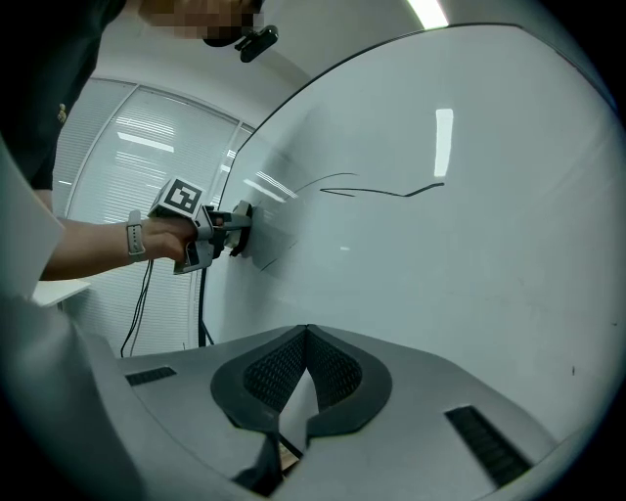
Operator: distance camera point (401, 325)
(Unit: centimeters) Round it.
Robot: 11 centimeters
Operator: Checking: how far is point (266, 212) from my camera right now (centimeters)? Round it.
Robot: 29 centimeters
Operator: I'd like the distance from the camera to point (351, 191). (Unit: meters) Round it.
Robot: 0.17 meters
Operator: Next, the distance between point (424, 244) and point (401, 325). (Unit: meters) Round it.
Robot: 0.07 meters
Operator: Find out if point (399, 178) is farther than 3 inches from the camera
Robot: yes
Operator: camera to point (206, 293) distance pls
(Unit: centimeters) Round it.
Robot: 56 centimeters
